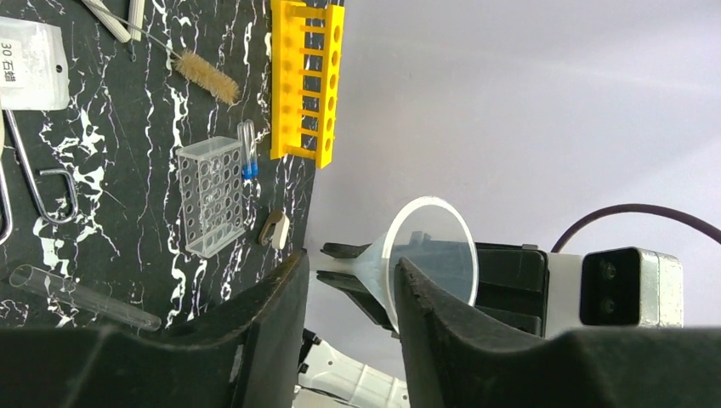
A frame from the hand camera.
Input: How far away from the viewer does point 208,244 sit?
Output: 45.4 cm.
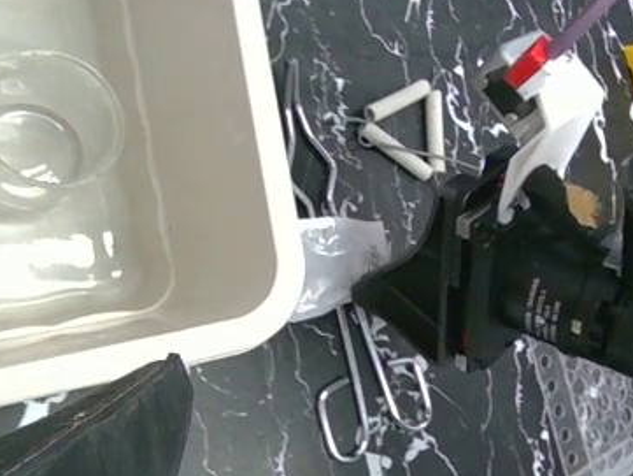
Input: How far away from the viewer does point 383,447 sit?
Output: 46.1 cm.
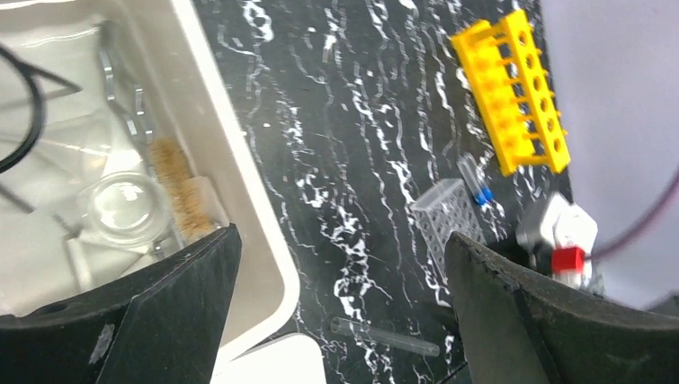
Input: How far away from the viewer does point 333,71 sit?
Output: 45.9 cm.
